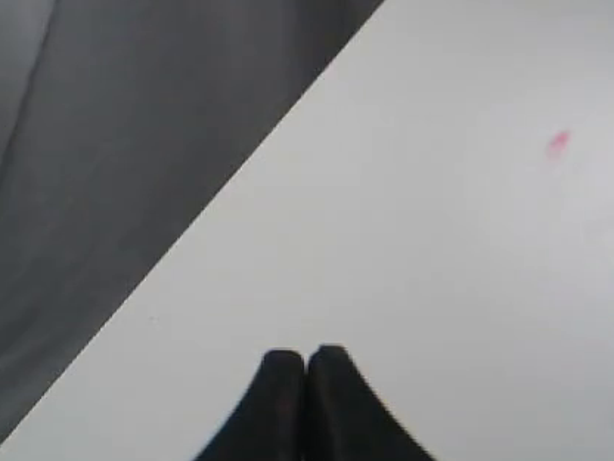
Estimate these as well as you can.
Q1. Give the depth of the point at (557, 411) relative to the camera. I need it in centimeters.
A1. Approximately 44.3 cm.

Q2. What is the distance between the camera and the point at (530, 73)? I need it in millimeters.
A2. Approximately 619 mm.

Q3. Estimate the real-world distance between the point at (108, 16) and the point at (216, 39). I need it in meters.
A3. Approximately 0.165 m.

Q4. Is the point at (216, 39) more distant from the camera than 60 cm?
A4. Yes.

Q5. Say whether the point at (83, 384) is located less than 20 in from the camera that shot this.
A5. No.

